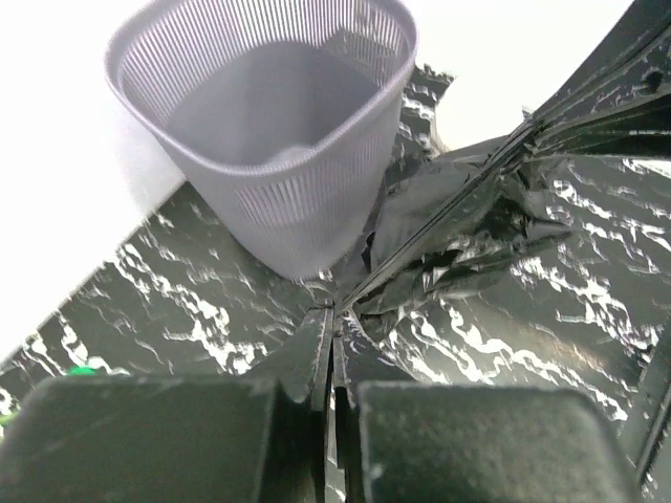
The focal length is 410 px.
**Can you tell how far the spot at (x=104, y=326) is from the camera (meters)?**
0.573 m

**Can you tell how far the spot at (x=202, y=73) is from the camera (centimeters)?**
46.6 cm

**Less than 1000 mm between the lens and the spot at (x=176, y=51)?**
yep

